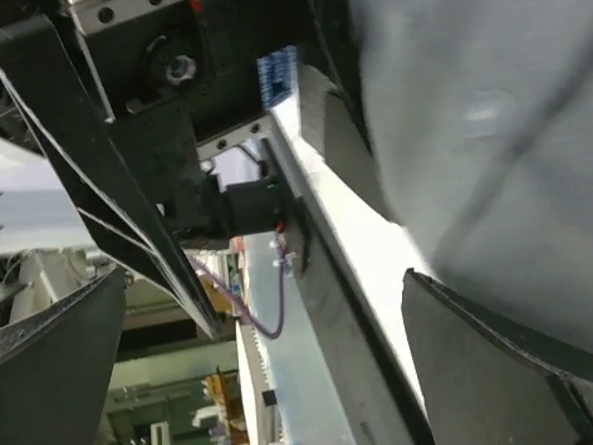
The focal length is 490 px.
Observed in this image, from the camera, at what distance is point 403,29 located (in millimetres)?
171

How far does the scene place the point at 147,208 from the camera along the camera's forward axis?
17.2 centimetres

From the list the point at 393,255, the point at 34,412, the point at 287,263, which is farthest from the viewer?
the point at 287,263

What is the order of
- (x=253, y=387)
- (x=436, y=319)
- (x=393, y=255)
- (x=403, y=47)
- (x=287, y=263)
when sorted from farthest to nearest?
(x=253, y=387)
(x=287, y=263)
(x=393, y=255)
(x=403, y=47)
(x=436, y=319)

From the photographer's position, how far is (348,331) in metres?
0.421

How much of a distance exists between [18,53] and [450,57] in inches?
5.23

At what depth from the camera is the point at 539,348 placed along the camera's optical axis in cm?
8.9

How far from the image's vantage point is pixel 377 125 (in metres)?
0.198

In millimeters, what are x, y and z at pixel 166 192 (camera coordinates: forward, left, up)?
(232, 62, 14)

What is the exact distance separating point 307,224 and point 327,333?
0.361 ft

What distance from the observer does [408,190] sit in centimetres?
18.5

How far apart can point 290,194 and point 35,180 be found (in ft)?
0.848

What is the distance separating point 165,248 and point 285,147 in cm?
38.8

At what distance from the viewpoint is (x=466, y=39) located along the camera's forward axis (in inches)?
5.49

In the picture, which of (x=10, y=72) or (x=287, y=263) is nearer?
(x=10, y=72)

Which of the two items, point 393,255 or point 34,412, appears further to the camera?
point 393,255

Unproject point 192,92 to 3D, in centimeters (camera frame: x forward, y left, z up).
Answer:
(22.3, 4.8, 6.0)

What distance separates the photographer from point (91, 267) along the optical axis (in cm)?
101.7

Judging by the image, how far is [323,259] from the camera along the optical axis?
1.512 ft

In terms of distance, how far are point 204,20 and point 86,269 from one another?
3.050ft

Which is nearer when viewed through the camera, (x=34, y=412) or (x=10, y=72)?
(x=34, y=412)

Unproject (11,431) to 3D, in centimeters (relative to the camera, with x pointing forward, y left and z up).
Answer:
(8.1, 4.8, -3.6)

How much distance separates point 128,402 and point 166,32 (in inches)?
230.69
